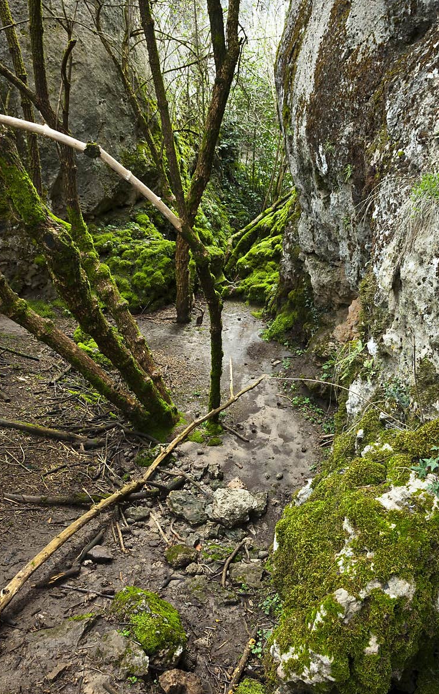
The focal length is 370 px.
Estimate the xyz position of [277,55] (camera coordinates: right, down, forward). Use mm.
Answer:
(1343, -6734, 9058)

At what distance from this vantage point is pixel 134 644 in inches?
106

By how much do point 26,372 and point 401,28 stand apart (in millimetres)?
7347

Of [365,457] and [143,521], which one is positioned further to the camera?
[143,521]

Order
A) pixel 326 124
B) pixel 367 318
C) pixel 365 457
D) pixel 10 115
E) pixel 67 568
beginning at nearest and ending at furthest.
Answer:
pixel 365 457 → pixel 67 568 → pixel 367 318 → pixel 326 124 → pixel 10 115

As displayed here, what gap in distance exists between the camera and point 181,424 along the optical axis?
244 inches

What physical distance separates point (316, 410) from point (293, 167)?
490 centimetres

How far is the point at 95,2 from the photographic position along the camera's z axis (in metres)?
8.68

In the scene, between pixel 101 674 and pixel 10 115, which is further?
pixel 10 115

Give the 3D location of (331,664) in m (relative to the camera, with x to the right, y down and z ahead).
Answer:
(0.61, 1.74, 1.94)

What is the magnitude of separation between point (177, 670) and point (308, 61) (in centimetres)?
855

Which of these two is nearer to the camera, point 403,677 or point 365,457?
point 403,677

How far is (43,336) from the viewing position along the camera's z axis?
4875 millimetres

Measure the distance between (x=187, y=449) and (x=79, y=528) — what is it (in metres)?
2.12

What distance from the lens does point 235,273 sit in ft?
46.9

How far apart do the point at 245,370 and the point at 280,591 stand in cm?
560

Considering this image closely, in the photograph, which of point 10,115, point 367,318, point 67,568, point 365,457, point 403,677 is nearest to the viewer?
point 403,677

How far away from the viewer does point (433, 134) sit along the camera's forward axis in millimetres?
3311

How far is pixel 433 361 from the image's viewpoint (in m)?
2.95

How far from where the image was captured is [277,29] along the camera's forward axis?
17.3m

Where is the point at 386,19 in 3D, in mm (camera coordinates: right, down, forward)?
(2011, -3931, 4715)

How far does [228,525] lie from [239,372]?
4279 mm

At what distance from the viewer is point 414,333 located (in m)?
3.21
